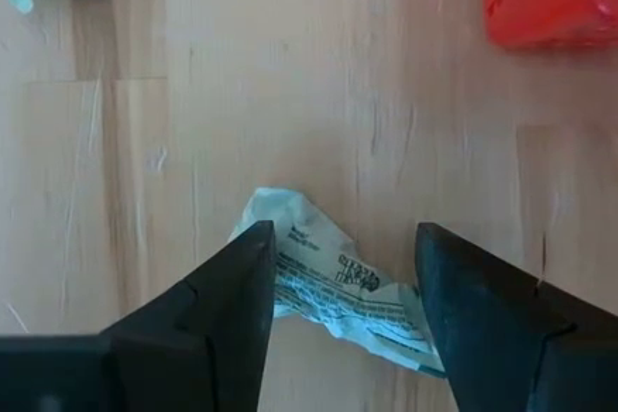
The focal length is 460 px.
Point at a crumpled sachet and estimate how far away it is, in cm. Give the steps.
Position in the image: (330, 284)
Edge pixels: (241, 214), (425, 373)
Apparent span = √((425 - 241)² + (373 - 214)²) = 243 px
True span ≈ 5.7 cm
Depth = focal length · true span / apparent span = 460 · 5.7 / 243 = 10.8 cm
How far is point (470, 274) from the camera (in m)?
0.078
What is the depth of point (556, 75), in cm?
11.9
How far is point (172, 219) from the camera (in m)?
0.111
